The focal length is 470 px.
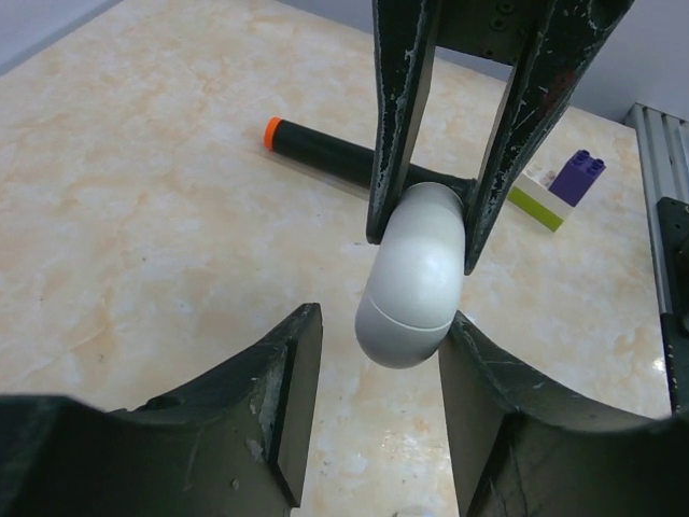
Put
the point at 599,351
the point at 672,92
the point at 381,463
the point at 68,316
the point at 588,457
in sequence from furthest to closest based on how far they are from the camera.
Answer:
the point at 672,92 → the point at 599,351 → the point at 68,316 → the point at 381,463 → the point at 588,457

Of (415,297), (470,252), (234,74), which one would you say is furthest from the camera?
(234,74)

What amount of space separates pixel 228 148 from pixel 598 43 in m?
0.42

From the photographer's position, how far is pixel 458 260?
119 millimetres

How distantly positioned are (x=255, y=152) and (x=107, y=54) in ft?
0.74

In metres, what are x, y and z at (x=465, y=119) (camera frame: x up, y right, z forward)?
(0.176, 0.154, 0.579)

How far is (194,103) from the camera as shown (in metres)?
0.51

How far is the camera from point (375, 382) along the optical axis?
354 millimetres

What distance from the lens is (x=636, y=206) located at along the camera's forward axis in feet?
1.75

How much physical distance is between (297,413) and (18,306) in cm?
32.8

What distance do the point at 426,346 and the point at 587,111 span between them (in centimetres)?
73.9

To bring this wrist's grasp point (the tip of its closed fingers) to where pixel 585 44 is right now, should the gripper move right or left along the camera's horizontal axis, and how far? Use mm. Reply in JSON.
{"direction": "right", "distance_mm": 47}

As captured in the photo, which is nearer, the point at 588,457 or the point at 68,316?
the point at 588,457

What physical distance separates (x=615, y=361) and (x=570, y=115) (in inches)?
14.86

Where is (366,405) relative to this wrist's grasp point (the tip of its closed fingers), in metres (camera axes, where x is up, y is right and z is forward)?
(-0.089, 0.007, 0.194)

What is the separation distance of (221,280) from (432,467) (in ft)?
0.71

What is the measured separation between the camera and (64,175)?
42.9 centimetres

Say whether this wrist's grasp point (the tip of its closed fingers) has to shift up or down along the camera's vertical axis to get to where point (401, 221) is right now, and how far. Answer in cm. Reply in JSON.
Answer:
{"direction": "up", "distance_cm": 2.9}

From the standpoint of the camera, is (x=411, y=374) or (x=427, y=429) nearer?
(x=427, y=429)

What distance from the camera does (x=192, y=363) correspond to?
1.126ft

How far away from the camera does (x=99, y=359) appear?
1.101 feet

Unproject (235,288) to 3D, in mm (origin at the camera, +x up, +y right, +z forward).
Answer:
(-24, -88, 386)

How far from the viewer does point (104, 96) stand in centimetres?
49.9

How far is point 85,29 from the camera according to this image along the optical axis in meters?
0.56

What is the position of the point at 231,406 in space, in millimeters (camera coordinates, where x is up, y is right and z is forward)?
(-23, -17, 72)

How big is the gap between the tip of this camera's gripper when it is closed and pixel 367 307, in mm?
38

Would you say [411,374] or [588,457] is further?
[411,374]
